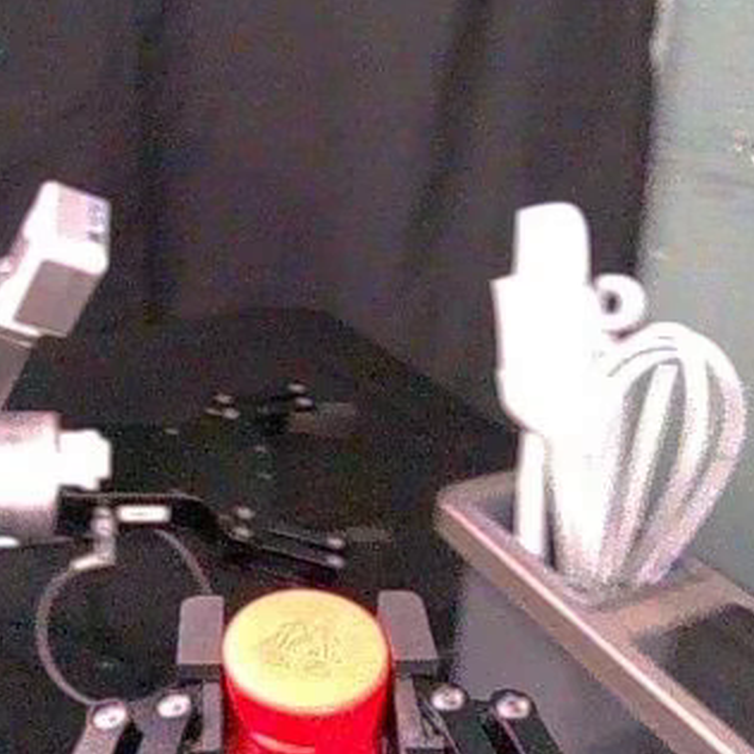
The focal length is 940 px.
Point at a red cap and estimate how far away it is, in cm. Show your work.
Position in the image: (304, 652)
Edge pixels: (227, 697), (385, 697)
Size in pixels = 385 − 227 = 158 px
Physical size ≈ 2.2 cm
Depth = focal length × physical size / size in pixels = 940 × 2.2 / 158 = 13.1 cm
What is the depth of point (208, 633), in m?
0.144
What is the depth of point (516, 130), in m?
0.921
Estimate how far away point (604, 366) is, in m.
0.296
